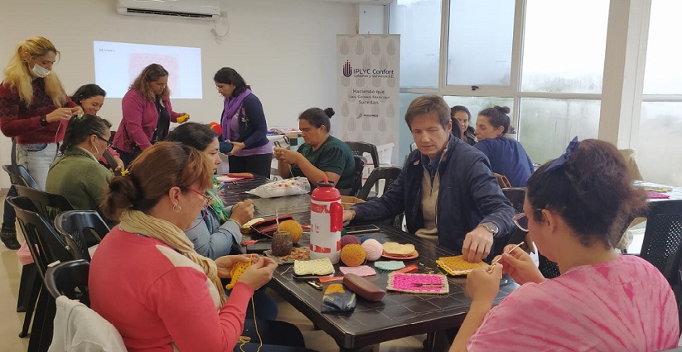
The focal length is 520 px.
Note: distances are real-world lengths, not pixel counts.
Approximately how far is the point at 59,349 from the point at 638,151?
16.2ft

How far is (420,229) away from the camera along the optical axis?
7.73ft

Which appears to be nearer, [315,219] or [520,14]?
[315,219]

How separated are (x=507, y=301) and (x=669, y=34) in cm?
453

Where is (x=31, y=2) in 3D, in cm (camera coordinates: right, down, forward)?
(-343, -192, 575)

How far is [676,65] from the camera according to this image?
4523 mm

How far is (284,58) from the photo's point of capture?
24.2 feet

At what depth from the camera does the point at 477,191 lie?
6.87 feet

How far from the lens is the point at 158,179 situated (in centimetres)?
132

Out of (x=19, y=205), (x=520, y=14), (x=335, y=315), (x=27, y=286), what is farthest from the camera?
(x=520, y=14)

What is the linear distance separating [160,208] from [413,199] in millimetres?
1301

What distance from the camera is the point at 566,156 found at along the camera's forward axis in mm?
1022

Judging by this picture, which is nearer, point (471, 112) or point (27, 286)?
point (27, 286)

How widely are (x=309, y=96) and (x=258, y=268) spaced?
20.7 feet

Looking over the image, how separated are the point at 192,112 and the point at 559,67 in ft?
14.6

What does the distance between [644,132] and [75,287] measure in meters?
4.83

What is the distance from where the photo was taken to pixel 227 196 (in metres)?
2.94

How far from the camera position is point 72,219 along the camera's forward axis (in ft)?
6.25

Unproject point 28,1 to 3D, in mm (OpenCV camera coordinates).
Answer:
(-3448, -1930, 5734)

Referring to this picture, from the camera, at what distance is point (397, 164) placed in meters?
7.29

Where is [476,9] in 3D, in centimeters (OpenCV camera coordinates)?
(161, -198, 618)

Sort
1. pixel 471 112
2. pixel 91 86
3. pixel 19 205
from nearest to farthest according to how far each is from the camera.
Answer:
pixel 19 205, pixel 91 86, pixel 471 112

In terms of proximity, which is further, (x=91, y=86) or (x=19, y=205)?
(x=91, y=86)
